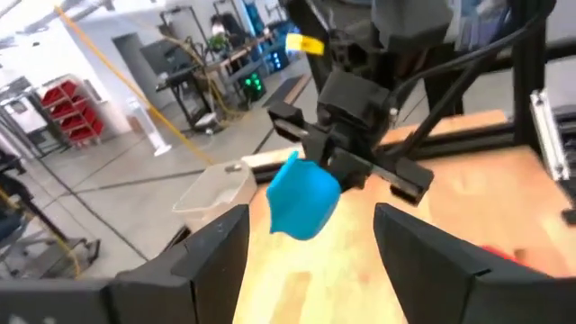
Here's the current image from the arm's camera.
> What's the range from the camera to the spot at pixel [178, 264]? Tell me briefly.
Its depth is about 0.06 metres.
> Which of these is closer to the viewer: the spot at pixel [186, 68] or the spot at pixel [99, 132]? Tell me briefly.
Pretty sure it's the spot at pixel [186, 68].
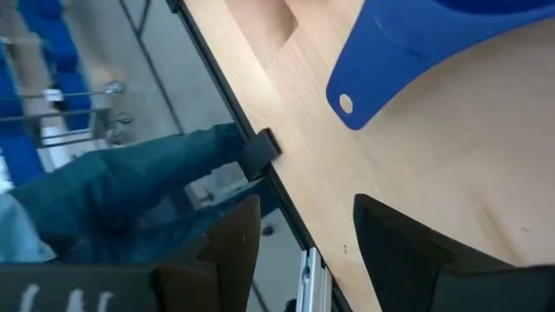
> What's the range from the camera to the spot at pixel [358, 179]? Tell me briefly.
Its depth is about 0.18 metres.
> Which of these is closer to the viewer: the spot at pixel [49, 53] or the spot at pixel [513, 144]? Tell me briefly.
Pretty sure it's the spot at pixel [513, 144].
